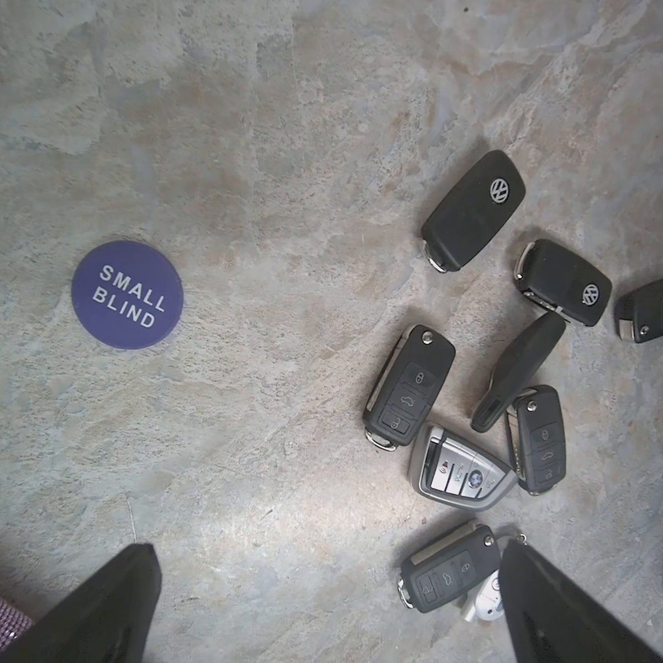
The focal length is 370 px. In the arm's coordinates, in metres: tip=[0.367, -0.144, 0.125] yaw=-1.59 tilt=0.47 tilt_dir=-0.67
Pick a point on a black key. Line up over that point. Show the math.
Black key: pixel (483, 199)
Spot straight below the gripper: (272, 424)
Gap right in the picture ~ 0.112 m
Gap up in the picture ~ 0.113 m
Picture right, in the arm's axes = (cos(yaw), sin(yaw)) = (cos(-1.59), sin(-1.59)) = (-0.019, -1.000)
Picture up, in the arm's axes = (-sin(yaw), cos(yaw)) = (1.000, -0.019)
Move = gap right * picture right + gap up * picture up = 0.112 * (-0.019, -1.000) + 0.113 * (1.000, -0.019) = (0.111, -0.114) m
Target = tip + move = (0.367, -0.144) + (0.111, -0.114) = (0.478, -0.258) m
Distance to move = sqrt(0.111**2 + (-0.114)**2) = 0.159 m
Already lined up (within 0.02 m)? 0.159 >= 0.02, so no
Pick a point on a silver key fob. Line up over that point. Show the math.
Silver key fob: pixel (457, 473)
Spot straight below the gripper: (272, 424)
Gap right in the picture ~ 0.108 m
Gap up in the picture ~ -0.034 m
Picture right, in the arm's axes = (cos(yaw), sin(yaw)) = (cos(-1.59), sin(-1.59)) = (-0.019, -1.000)
Picture up, in the arm's axes = (-sin(yaw), cos(yaw)) = (1.000, -0.019)
Move = gap right * picture right + gap up * picture up = 0.108 * (-0.019, -1.000) + (-0.034) * (1.000, -0.019) = (-0.036, -0.107) m
Target = tip + move = (0.367, -0.144) + (-0.036, -0.107) = (0.331, -0.251) m
Distance to move = sqrt((-0.036)**2 + (-0.107)**2) = 0.113 m
Already lined up (within 0.02 m)? 0.113 >= 0.02, so no
